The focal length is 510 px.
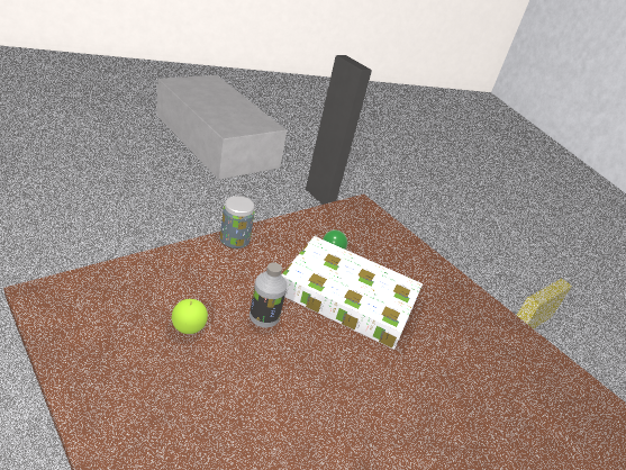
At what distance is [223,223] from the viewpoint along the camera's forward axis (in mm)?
1272

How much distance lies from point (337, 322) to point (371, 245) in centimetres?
33.2

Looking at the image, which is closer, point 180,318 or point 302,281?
point 180,318

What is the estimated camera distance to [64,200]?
8.045ft

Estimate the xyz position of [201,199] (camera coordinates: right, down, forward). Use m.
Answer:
(-0.585, -0.185, 2.690)

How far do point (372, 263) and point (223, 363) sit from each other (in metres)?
0.45

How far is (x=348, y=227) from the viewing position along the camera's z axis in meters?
1.48

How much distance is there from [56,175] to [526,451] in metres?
2.45

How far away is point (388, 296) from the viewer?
1.19m

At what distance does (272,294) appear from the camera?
41.46 inches

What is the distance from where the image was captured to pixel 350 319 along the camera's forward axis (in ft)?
3.76

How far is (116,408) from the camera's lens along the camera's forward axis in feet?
2.93

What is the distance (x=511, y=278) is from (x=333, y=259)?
174.7cm

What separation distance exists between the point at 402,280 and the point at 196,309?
0.50m

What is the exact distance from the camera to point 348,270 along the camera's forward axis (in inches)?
48.54

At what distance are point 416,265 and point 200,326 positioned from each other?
0.63 m

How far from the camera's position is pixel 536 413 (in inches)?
42.33

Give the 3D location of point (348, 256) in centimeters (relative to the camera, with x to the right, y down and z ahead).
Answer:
(8.9, 5.5, 127.5)

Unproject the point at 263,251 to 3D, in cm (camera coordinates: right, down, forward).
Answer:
(-12.7, 4.2, 131.6)
